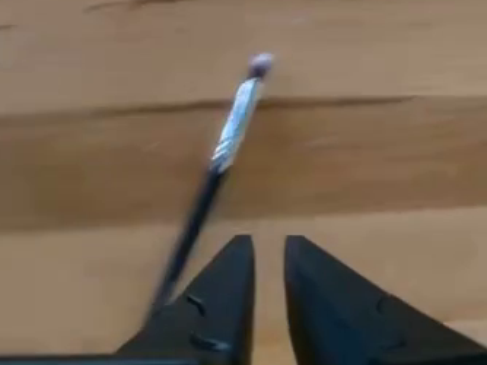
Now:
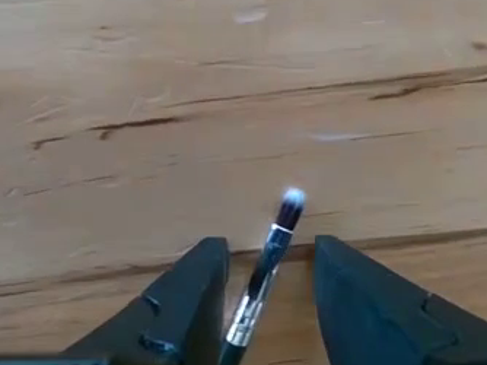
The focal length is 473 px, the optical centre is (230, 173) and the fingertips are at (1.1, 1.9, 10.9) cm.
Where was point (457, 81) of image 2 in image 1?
out of view
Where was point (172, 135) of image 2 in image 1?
[185, 9]
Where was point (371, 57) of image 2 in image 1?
out of view
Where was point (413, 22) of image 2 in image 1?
out of view
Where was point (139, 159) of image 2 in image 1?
[161, 24]
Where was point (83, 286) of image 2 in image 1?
[105, 120]
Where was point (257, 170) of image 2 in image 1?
[239, 39]
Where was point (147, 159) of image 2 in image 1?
[167, 24]
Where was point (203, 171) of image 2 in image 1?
[204, 35]
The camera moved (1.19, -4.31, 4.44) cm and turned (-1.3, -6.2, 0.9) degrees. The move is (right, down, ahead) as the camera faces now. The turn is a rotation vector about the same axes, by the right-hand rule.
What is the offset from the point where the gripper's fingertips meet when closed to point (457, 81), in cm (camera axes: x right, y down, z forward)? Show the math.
Match in image 1: out of view, so can't triangulate
Depth: about 9.8 cm
Right of the camera = (x - centre x) * depth / focal length = (457 - 230) * 9.8 / 473 = 4.7 cm
Down from the camera = (y - centre y) * depth / focal length = (81 - 173) * 9.8 / 473 = -1.9 cm
From the fingertips = (right, down, depth) - fingertips = (4.7, -1.9, 9.8) - (1.1, 1.9, 10.9) = (3.6, -3.8, -1.1) cm
Between the fingers? no
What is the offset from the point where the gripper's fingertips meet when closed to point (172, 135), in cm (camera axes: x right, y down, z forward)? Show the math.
Match in image 1: (185, 9)
Lens distortion: small
Corrected for the turn = (185, 9) rotated by (1.3, 6.2, -0.9) degrees = (234, -2)
Shift in y = -2 - 135 = -137 px
Pixels from centre = -2 - 173 = -175 px
Depth = (focal length * move down - pixels from centre * move ahead) / shift = (473 * (-4.31) - (-175) * 4.44) / (-137) = (-2038.63 - (-777)) / (-137) = -1261.63 / (-137) = 9.2 cm
Right of the camera = (x - centre x) * depth / focal length = (172 - 230) * 9.2 / 473 = -1.1 cm
Down from the camera = (y - centre y) * depth / focal length = (135 - 173) * 9.2 / 473 = -0.7 cm
From the fingertips = (right, down, depth) - fingertips = (-1.1, -0.7, 9.2) - (1.1, 1.9, 10.9) = (-2.2, -2.6, -1.7) cm
Between the fingers? no
